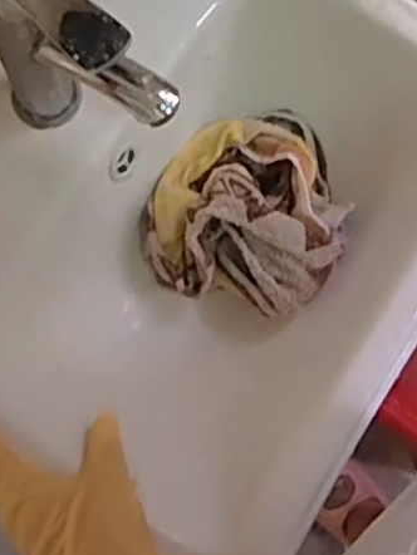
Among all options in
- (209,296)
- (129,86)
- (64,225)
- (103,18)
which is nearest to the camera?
(103,18)

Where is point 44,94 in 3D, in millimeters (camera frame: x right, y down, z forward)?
(-107, -119, 461)

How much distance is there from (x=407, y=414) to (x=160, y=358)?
66.4cm

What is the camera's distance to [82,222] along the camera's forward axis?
53.3cm

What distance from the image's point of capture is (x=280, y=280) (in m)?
0.524

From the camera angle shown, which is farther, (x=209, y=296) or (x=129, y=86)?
(x=209, y=296)

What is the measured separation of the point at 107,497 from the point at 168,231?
21.1cm

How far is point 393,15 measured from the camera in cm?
51.3

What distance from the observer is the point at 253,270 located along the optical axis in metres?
0.524

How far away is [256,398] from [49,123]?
0.267 m

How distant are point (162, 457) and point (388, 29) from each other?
359 mm

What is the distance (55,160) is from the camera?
502 millimetres

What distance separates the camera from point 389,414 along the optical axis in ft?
3.623

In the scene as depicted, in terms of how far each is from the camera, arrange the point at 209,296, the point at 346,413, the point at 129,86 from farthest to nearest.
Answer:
the point at 209,296
the point at 346,413
the point at 129,86

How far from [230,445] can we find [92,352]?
0.130 m

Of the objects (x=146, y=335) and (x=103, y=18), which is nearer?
(x=103, y=18)

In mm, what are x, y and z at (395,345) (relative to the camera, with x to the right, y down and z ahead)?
(124, 45, 474)

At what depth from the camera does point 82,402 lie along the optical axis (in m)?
0.524

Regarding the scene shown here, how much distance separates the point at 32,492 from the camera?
43.4 cm

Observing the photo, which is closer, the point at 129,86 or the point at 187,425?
the point at 129,86

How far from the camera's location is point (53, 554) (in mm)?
408

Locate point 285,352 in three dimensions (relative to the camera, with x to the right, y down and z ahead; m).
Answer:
(0.063, 0.061, 0.586)

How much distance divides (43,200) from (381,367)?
261 millimetres
